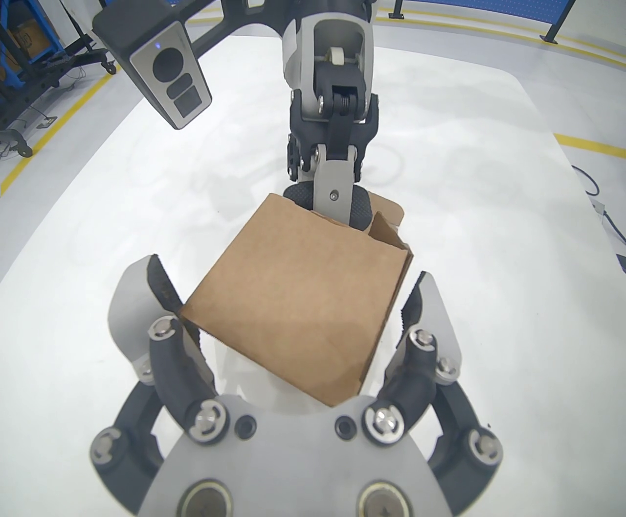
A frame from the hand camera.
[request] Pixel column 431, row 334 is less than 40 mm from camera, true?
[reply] No
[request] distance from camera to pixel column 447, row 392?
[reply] 78 mm
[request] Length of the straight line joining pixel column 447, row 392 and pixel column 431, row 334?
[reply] 20 mm
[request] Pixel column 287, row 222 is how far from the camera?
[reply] 118 mm
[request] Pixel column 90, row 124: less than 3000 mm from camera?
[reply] Yes
